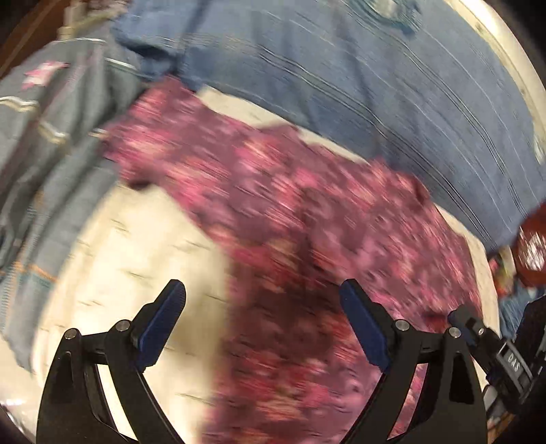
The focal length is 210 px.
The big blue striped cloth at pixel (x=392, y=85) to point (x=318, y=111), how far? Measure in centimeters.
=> 14.9cm
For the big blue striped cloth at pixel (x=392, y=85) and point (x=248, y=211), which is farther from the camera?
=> the big blue striped cloth at pixel (x=392, y=85)
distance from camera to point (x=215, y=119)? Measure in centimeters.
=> 22.9cm
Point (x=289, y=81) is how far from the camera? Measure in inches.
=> 11.3in
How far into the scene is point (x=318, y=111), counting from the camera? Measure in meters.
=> 0.312m
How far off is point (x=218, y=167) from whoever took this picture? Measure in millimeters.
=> 200mm
